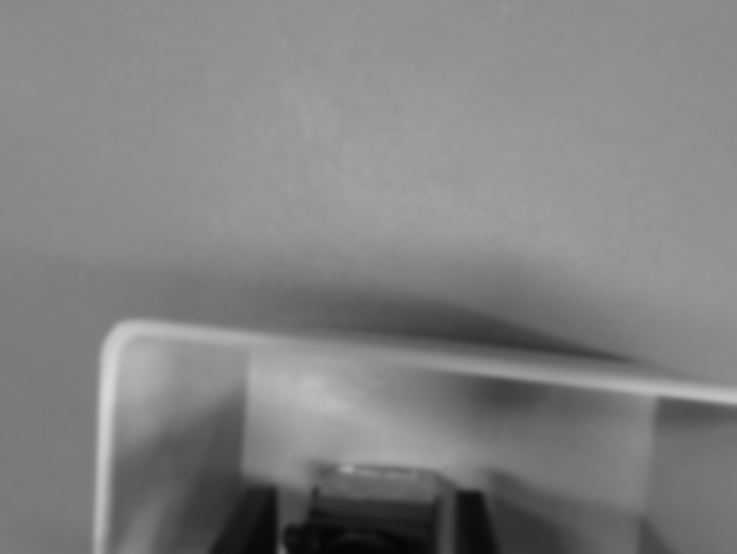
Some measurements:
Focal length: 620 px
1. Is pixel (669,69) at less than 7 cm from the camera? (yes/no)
no
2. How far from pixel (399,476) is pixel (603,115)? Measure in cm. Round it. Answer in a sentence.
Between pixel (603,115) and pixel (399,476), the distance is 12 cm.
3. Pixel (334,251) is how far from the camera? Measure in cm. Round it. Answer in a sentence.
Relative to the camera, pixel (334,251) sits at a depth of 19 cm.
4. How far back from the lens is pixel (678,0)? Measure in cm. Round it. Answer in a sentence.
The range from the camera to pixel (678,0) is 18 cm.
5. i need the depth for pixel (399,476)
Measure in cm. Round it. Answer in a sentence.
The estimated depth of pixel (399,476) from the camera is 19 cm.
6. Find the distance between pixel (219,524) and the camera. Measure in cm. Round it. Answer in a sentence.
In this image, the depth of pixel (219,524) is roughly 18 cm.
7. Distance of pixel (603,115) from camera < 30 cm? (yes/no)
yes
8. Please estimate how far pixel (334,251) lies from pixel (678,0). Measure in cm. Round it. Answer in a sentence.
Taking depth into account, pixel (334,251) and pixel (678,0) are 13 cm apart.
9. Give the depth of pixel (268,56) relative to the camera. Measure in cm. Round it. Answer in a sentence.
Measured from the camera, pixel (268,56) is 19 cm away.
